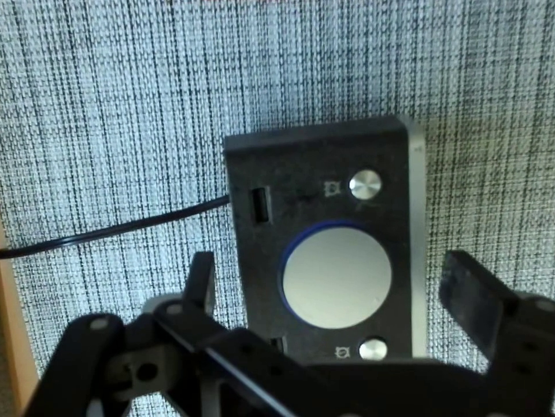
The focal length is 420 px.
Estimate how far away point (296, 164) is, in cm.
13.8
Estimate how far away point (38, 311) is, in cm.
22.0
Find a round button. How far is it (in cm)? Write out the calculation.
Location: (338, 265)
Edges: (282, 277), (391, 277)
Size in the image = 391 - 282 = 109 px
Real size ≈ 3.7 cm
Distance = focal length × real size / size in the image = 420 × 3.7 / 109 = 14.3 cm
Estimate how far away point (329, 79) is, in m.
0.193
